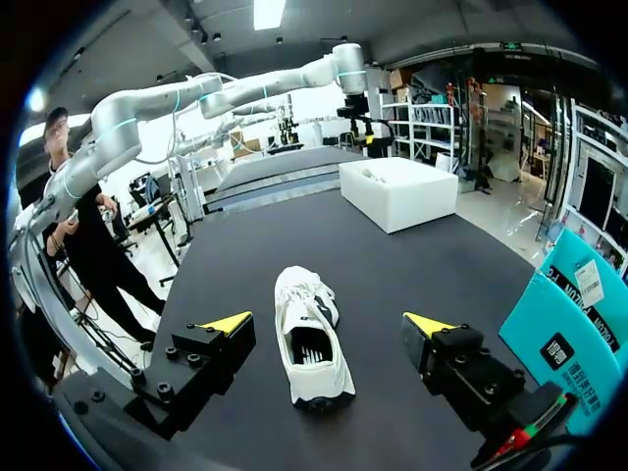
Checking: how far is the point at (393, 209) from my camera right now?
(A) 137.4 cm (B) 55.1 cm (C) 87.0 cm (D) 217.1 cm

B

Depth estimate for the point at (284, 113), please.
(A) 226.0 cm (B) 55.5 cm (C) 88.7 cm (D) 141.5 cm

D

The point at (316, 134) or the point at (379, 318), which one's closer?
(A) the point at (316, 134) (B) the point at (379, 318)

B

